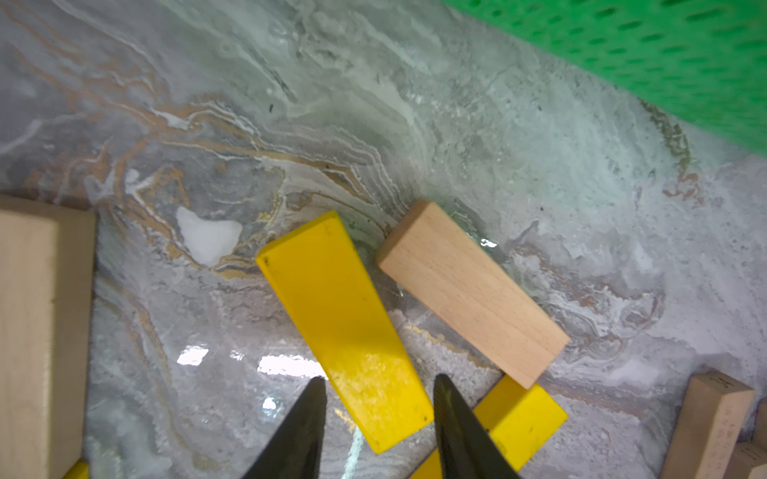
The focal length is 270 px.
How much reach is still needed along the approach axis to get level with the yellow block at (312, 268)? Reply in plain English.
Around 1.3 centimeters to go.

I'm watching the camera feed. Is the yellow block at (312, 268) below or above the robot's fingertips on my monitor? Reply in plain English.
The yellow block at (312, 268) appears above the robot's fingertips in the 2D image.

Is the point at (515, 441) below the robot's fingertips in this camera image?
Yes.

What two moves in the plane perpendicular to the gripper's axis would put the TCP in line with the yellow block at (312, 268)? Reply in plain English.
Needs 2.3 centimeters to the left and 3.8 centimeters up to point at the yellow block at (312, 268).

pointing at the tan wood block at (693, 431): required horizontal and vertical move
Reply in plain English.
Move 18.6 centimeters to the right and 8.1 centimeters down to align with the tan wood block at (693, 431).

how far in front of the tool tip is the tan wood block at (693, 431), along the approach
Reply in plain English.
The tan wood block at (693, 431): 3.0 centimeters.

